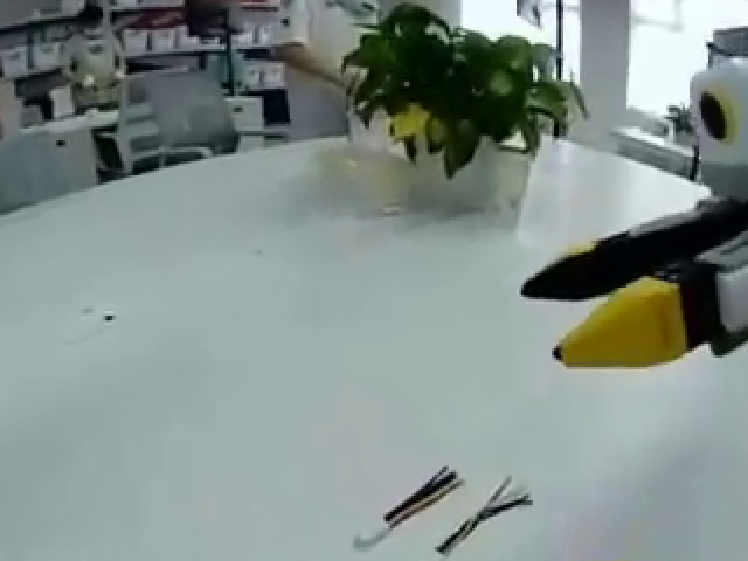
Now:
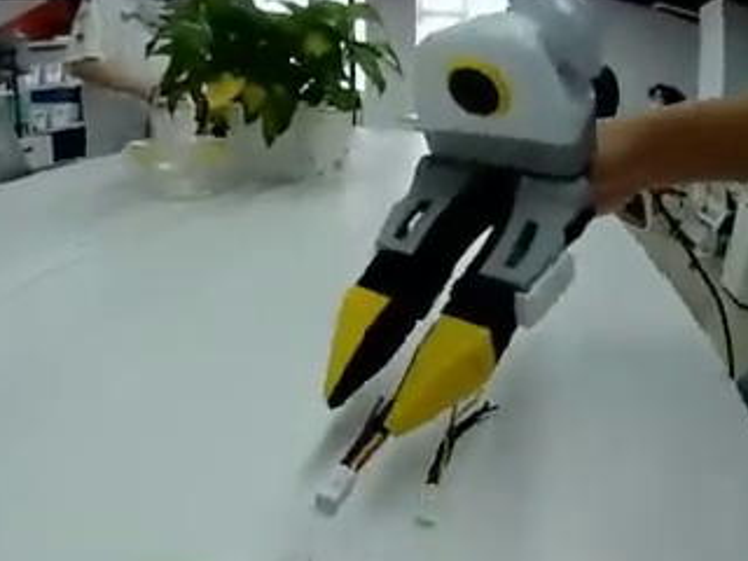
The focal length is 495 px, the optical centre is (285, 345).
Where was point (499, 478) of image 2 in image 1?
[500, 559]
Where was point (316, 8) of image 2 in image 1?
[504, 42]
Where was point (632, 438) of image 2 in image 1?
[636, 560]
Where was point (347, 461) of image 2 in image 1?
[394, 514]
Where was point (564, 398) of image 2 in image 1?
[599, 506]
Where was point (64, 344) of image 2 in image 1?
[227, 360]
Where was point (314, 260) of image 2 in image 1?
[455, 314]
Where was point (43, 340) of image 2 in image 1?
[212, 351]
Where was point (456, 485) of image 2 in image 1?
[465, 555]
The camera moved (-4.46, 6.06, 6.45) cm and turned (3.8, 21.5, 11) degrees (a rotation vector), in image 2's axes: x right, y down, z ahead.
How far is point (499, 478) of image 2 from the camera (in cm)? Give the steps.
In image 1: (500, 559)
Lens distortion: too large to triangulate
Depth ≈ 19.2 cm
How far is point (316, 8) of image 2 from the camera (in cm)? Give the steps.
In image 1: (504, 42)
Lens distortion: too large to triangulate
Depth ≈ 59.2 cm
